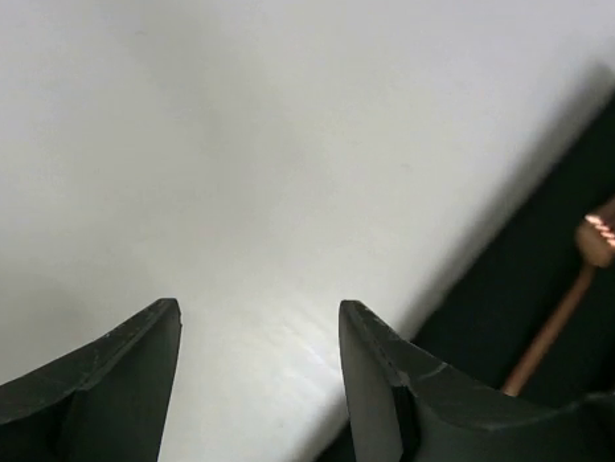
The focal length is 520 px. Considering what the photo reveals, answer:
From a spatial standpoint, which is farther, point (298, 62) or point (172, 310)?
point (298, 62)

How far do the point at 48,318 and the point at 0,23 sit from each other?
138mm

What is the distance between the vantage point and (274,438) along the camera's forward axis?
0.241m

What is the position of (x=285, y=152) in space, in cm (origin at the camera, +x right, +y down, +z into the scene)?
(-1.2, -4.0, 26.8)

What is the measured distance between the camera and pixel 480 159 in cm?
30.6

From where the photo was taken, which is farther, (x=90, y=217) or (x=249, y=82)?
(x=249, y=82)

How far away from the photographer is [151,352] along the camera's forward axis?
0.374ft

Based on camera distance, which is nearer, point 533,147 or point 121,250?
point 121,250

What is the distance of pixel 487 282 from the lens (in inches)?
10.86

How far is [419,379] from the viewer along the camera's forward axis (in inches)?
3.46

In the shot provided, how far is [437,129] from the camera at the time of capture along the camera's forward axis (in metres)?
0.300

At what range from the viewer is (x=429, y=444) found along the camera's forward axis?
6.6cm

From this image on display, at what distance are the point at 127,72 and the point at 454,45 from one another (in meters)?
0.189

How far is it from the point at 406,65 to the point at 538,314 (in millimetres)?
157

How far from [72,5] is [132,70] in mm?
42

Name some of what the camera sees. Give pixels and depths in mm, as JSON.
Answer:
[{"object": "fork", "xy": [599, 241], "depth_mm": 297}]

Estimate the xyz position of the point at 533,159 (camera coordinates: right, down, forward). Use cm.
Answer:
(13.6, -4.3, 31.8)

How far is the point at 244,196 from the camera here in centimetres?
25.8
